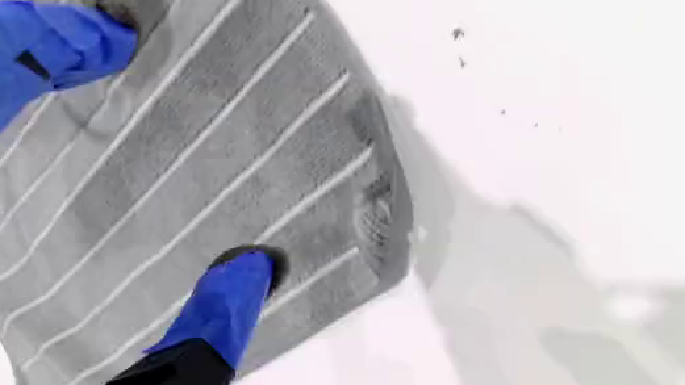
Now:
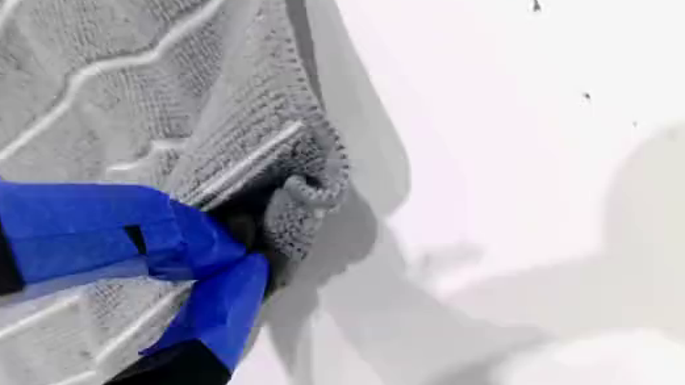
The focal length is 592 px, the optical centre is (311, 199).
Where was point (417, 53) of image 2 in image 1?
[424, 106]
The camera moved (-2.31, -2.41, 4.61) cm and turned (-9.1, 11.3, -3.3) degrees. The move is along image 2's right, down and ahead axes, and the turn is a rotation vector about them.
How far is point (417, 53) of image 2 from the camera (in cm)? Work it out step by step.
In image 1: (424, 106)
Lens distortion: small
Without the rotation = (424, 106) rotated by (9.1, -11.3, 3.3) degrees = (316, 12)
Disparity in x = 316 - 417 = -101 px
Pixels from centre = 316 - 311 = 5 px
Depth = (focal length · move right - pixels from centre · move ahead) / disparity = (592 · (-2.31) - 5 · 4.61) / (-101) = (-1367.52 - 23.05) / (-101) = -1390.57 / (-101) = 13.8 cm
